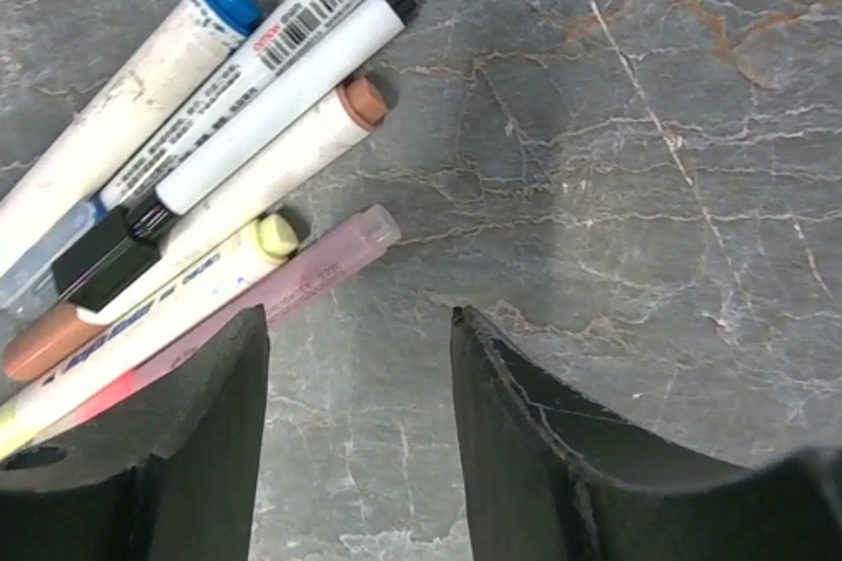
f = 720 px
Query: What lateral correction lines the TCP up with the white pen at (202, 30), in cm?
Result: 3.4 cm to the left.
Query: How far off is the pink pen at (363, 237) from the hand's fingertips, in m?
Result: 0.026 m.
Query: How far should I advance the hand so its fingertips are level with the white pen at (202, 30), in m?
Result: 0.050 m.
